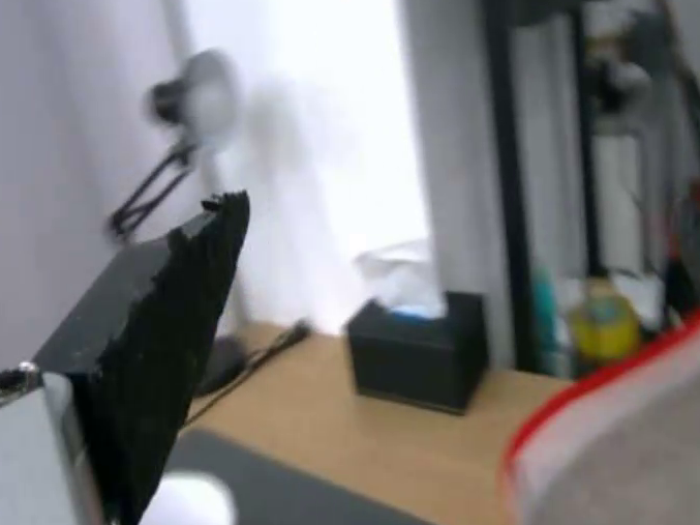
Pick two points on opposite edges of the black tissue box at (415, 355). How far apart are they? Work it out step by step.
Real size ≈ 21.6 cm
Endpoints: (353, 362), (486, 349)
Apparent size = sqrt((486 - 353)^2 + (362 - 349)^2) = 134 px
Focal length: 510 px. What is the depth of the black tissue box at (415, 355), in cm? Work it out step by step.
Distance = focal length * real size / apparent size = 510 * 21.6 / 134 = 82.2 cm
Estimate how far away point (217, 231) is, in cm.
10.8
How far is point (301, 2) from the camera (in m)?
0.859
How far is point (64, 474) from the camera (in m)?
0.060
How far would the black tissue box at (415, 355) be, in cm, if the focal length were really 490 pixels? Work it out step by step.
Distance = focal length * real size / apparent size = 490 * 21.6 / 134 = 79.0 cm
